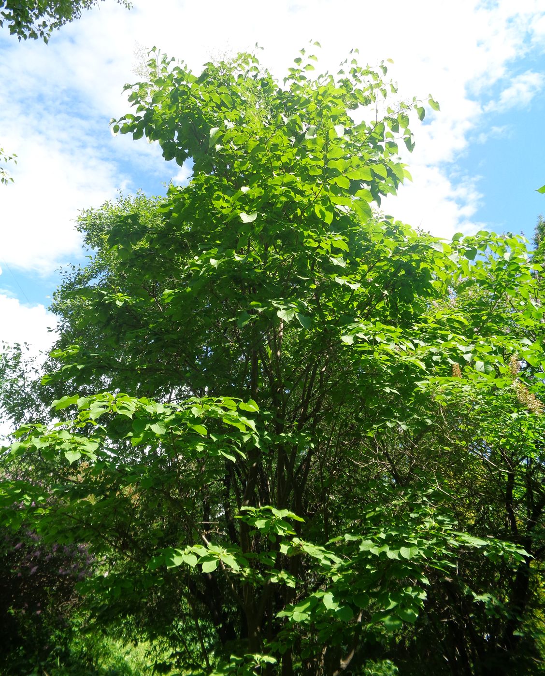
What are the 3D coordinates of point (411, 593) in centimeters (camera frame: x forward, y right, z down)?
(242, 73, 134)

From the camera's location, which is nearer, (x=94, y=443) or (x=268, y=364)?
(x=94, y=443)

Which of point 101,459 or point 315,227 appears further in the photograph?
point 315,227

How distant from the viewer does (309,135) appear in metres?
3.53

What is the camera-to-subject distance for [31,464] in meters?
9.09

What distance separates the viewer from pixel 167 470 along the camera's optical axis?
3.73 metres

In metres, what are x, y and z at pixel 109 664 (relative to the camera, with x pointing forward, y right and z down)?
(8.28, -2.93, 5.87)

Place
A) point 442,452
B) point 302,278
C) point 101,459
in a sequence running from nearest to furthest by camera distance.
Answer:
1. point 101,459
2. point 302,278
3. point 442,452

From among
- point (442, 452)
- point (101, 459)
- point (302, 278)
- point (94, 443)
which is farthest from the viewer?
point (442, 452)

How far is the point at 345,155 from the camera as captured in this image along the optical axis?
13.1ft

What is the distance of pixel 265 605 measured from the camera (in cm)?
388

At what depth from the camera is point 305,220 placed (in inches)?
143

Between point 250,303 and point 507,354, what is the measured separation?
2.35 metres

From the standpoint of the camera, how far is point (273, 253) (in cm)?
383

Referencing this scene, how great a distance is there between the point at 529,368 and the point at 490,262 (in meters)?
1.65

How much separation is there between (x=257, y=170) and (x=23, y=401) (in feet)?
29.0

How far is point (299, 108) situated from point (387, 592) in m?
3.93

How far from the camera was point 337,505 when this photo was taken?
190 inches

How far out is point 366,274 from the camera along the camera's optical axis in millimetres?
3893

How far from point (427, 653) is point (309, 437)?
300 cm

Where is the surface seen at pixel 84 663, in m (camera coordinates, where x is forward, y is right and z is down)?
(8.25, -3.37, 5.83)

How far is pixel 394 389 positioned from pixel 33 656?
29.1 feet
